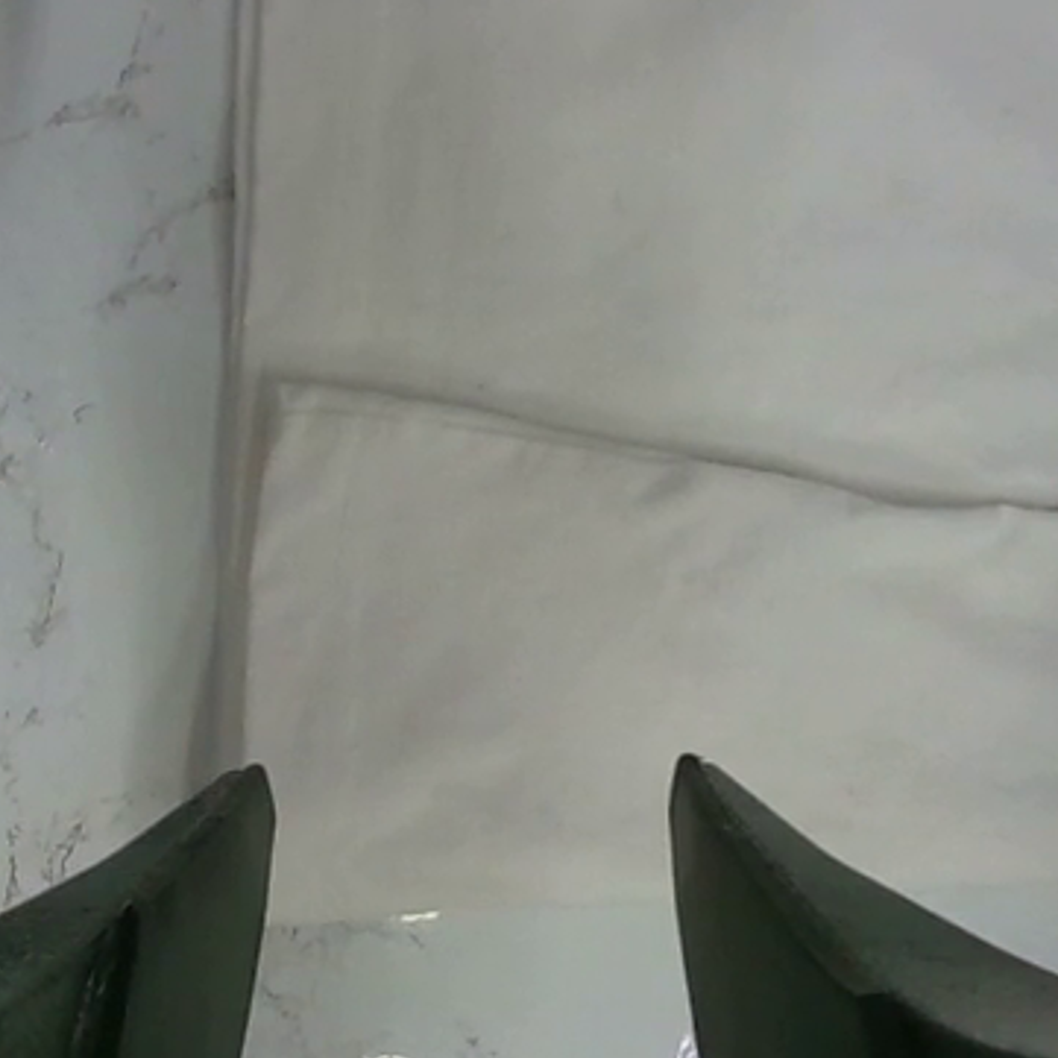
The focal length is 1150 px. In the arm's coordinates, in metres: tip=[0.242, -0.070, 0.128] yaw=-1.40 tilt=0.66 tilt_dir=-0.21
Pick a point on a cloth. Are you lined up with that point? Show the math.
Cloth: at (505, 613)
Going straight down, the gripper lands at: (327, 594)
Gap right in the image ≈ 0.042 m
Gap up in the image ≈ -0.007 m
Image right, in the arm's axes = (cos(yaw), sin(yaw)) = (cos(-1.40), sin(-1.40)) = (0.170, -0.985)
Image up, in the arm's axes = (-sin(yaw), cos(yaw)) = (0.985, 0.170)
Move = gap right · image right + gap up · image up = 0.042 · (0.170, -0.985) + (-0.007) · (0.985, 0.170) = (0.000, -0.043) m
Goal = tip + move = (0.242, -0.070) + (0.000, -0.043) = (0.242, -0.113) m
Length of the move = √(0.000² + (-0.043)²) = 0.043 m
Lined up (within 0.02 m)? 0.043 ≥ 0.02, so no
